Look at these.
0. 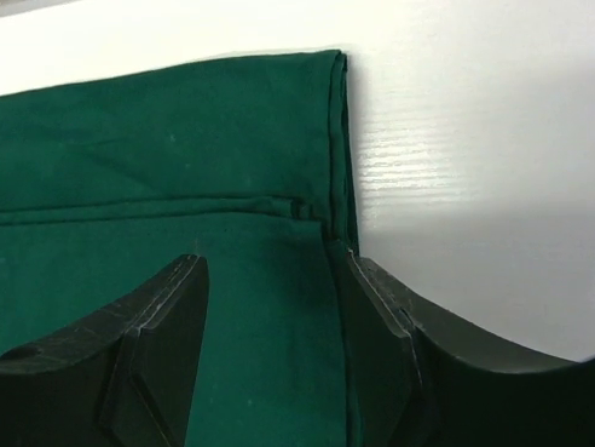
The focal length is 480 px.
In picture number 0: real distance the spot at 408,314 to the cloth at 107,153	15.7 cm
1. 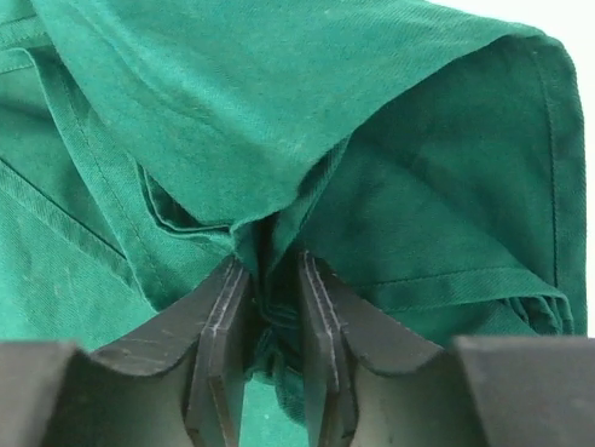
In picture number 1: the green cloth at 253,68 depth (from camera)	12.4 cm
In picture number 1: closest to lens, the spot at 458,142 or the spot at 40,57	the spot at 458,142
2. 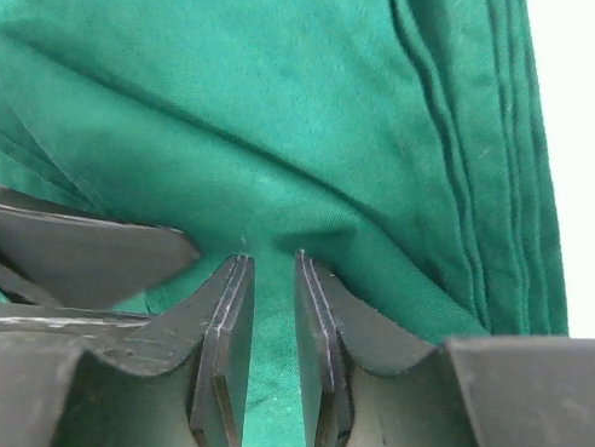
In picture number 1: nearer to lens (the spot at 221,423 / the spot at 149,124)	the spot at 221,423
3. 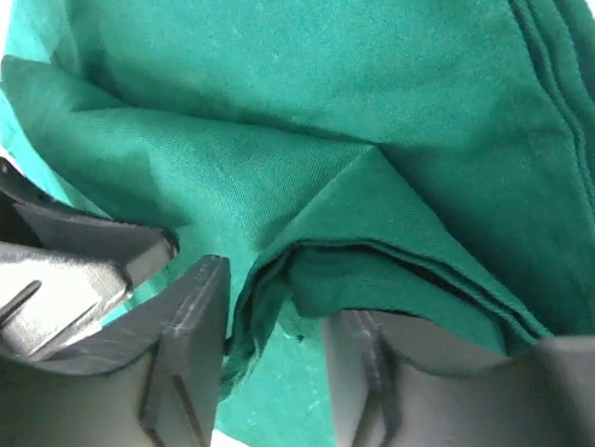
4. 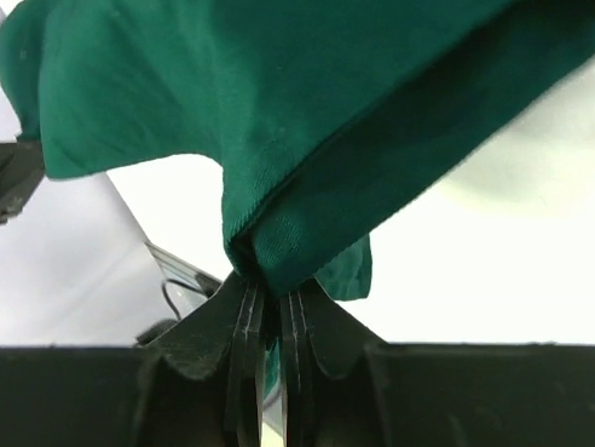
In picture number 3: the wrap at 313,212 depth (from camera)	12.8 cm
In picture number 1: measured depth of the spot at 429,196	14.7 cm
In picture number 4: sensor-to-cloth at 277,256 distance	11.1 cm
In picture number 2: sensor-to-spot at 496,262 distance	12.2 cm
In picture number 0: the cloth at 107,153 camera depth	20.1 cm
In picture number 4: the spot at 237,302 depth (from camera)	10.0 cm
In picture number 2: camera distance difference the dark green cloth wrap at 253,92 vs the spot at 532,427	11.8 cm
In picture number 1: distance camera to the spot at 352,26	12.2 cm
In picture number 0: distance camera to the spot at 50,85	21.5 cm
